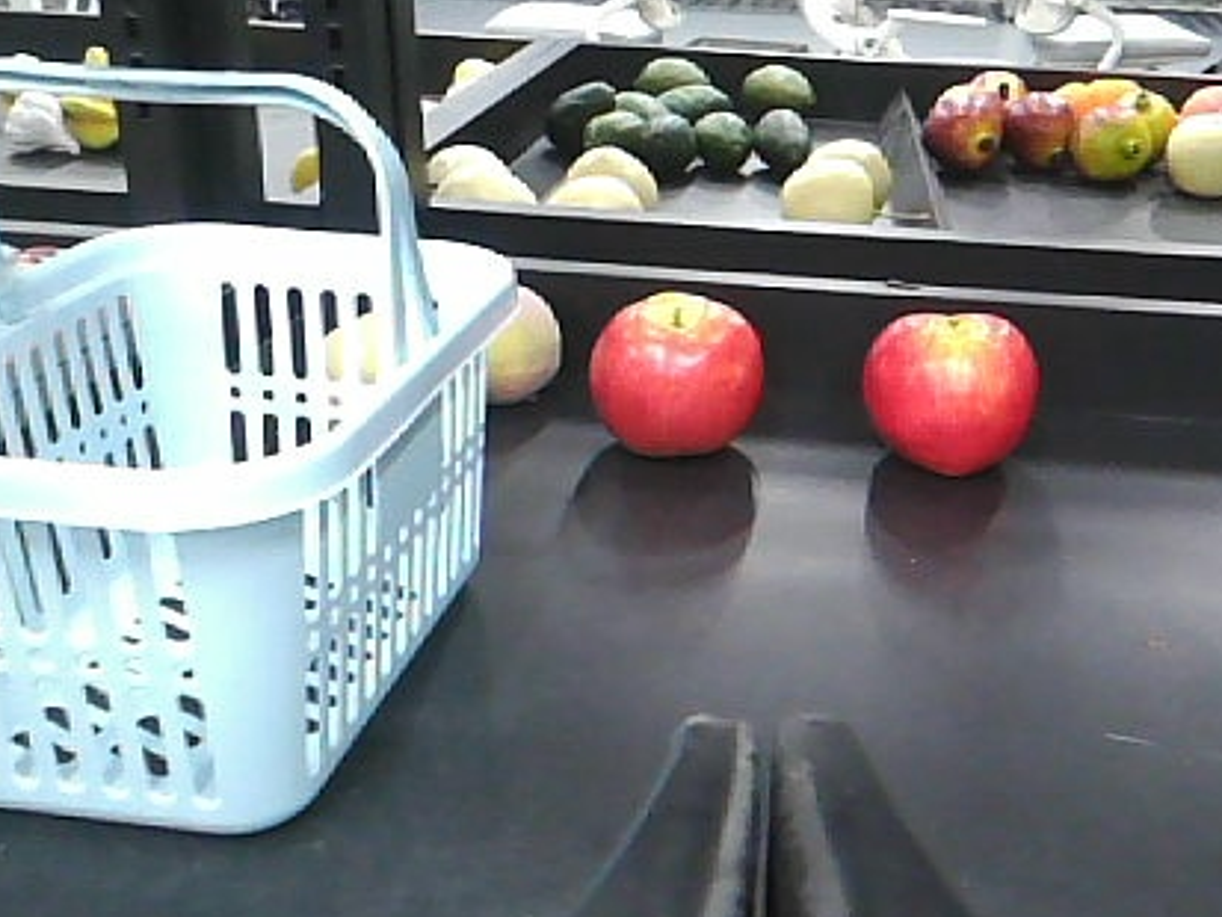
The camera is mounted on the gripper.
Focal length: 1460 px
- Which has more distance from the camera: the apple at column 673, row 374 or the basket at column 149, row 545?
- It would be the apple.
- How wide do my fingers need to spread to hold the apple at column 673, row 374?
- Around 9.6 cm across.
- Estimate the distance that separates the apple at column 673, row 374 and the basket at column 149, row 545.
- approx 37.0 cm
